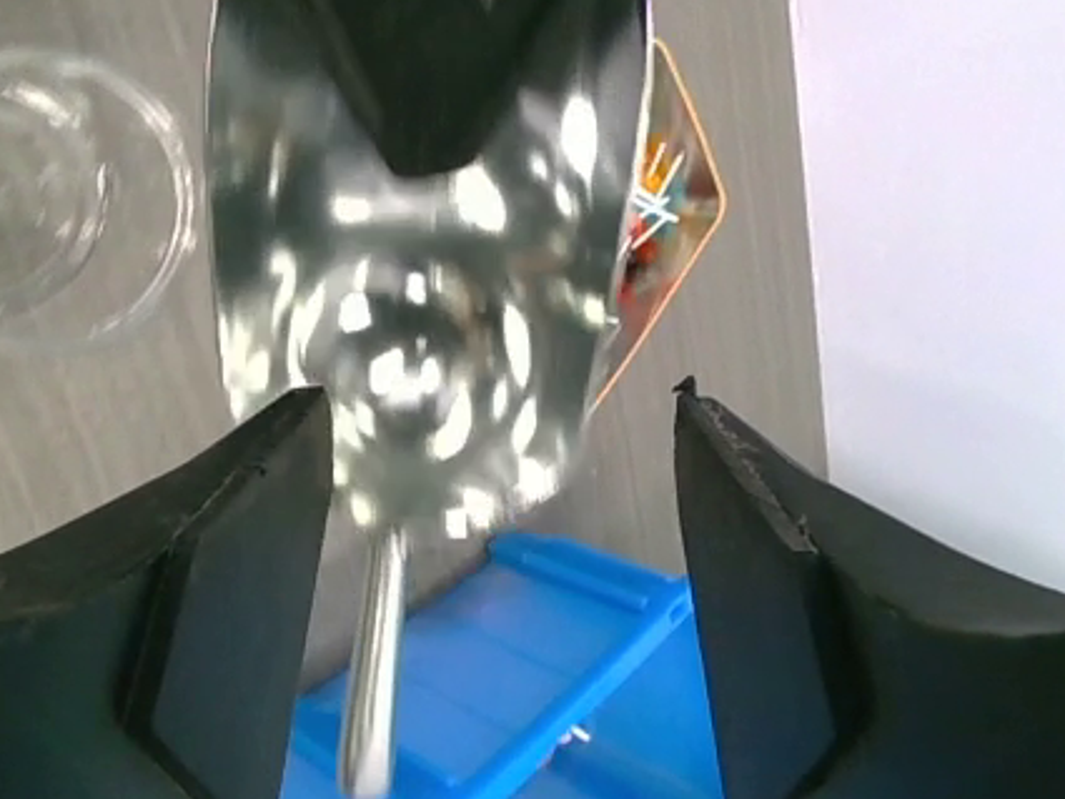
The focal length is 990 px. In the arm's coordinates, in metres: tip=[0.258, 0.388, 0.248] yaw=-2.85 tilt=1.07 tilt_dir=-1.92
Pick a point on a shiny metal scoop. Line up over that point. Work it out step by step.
Shiny metal scoop: pixel (447, 304)
Where the gripper would land: (501, 410)
Error right in the image ≈ -0.007 m
Error up in the image ≈ 0.016 m
Image right, in the arm's axes = (cos(yaw), sin(yaw)) = (cos(-2.85), sin(-2.85)) = (-0.958, -0.287)
Image up, in the arm's axes = (-sin(yaw), cos(yaw)) = (0.287, -0.958)
Move = error right · image right + error up · image up = -0.007 · (-0.958, -0.287) + 0.016 · (0.287, -0.958) = (0.011, -0.013) m
Target = tip + move = (0.258, 0.388) + (0.011, -0.013) = (0.269, 0.375) m
Length of the move = √(0.011² + (-0.013)²) = 0.017 m
Lined up to begin with (within 0.02 m)? 0.017 < 0.02, so yes
